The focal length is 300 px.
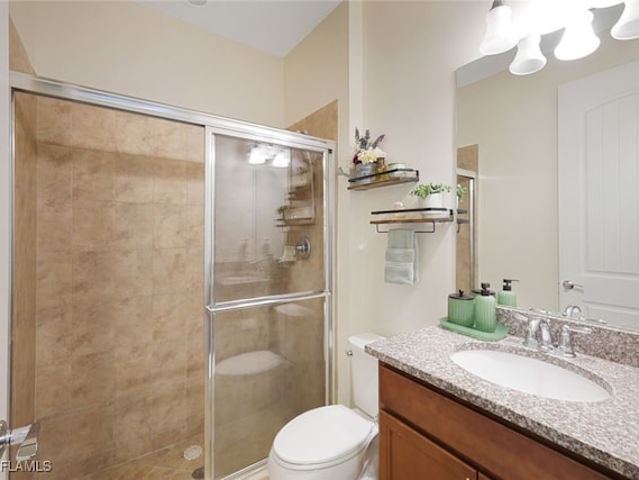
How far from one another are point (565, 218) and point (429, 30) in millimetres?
1144

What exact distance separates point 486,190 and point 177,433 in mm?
2466

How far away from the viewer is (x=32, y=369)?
164cm

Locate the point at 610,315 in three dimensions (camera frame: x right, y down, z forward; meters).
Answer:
(0.99, 0.25, 0.96)

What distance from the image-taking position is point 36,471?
1.74 m

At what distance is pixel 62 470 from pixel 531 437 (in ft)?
7.97

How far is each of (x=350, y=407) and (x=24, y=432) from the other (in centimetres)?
165

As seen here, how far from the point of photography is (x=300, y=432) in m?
1.40

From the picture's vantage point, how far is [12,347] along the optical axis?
1224 millimetres

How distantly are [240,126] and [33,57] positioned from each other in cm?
121

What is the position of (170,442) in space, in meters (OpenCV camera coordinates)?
(-1.02, 1.38, 2.09)

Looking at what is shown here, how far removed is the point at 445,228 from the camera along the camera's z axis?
56.8 inches

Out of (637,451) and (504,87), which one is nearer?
(637,451)

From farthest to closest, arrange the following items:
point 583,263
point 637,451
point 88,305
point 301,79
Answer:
point 301,79 → point 88,305 → point 583,263 → point 637,451

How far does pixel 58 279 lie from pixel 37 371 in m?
0.51

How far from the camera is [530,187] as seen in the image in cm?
115

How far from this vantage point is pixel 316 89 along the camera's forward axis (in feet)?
7.11

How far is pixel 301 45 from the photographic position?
7.67 feet

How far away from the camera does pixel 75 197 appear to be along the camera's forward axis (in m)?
1.83

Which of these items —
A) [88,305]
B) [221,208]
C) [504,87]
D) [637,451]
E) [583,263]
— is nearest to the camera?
[637,451]

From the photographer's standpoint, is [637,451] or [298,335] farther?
[298,335]

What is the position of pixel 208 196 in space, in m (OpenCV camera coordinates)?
(-0.55, -0.22, 1.50)

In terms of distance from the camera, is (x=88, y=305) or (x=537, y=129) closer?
(x=537, y=129)
